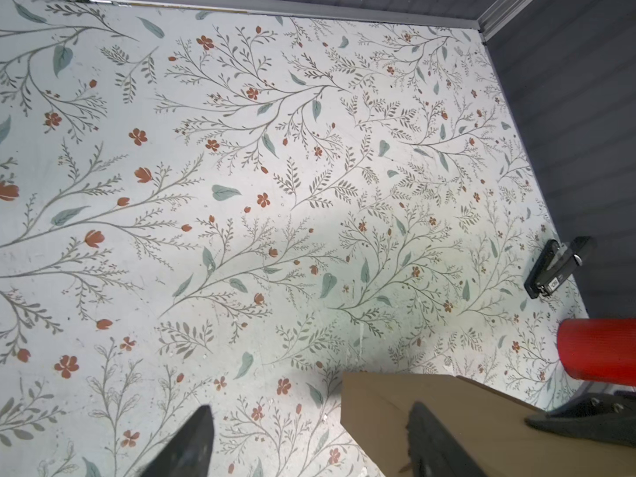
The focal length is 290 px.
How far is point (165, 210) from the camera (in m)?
0.302
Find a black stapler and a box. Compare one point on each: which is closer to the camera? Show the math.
Black stapler: at (550, 273), depth: about 52.4 cm
Box: at (553, 473), depth: about 14.7 cm
Depths: 14.7 < 52.4
Closer: box
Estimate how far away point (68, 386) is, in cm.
24.5
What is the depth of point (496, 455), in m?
0.160
